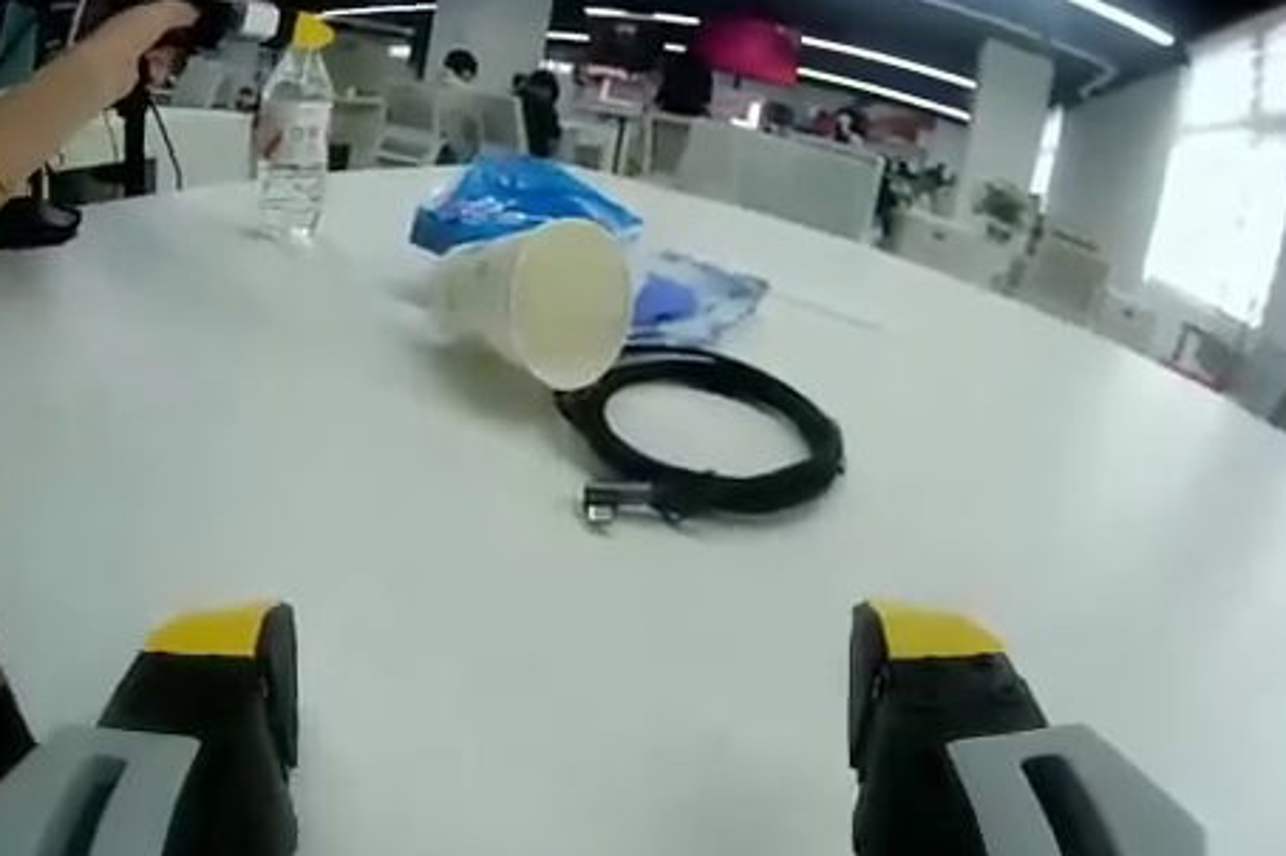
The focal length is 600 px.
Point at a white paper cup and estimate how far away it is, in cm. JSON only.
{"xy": [539, 299], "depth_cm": 25.5}
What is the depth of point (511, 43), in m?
5.064
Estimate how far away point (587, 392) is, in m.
0.283
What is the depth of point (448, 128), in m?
3.633
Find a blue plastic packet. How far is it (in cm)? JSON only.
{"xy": [522, 205], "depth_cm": 38.2}
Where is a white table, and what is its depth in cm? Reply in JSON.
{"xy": [539, 761], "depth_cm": 11.9}
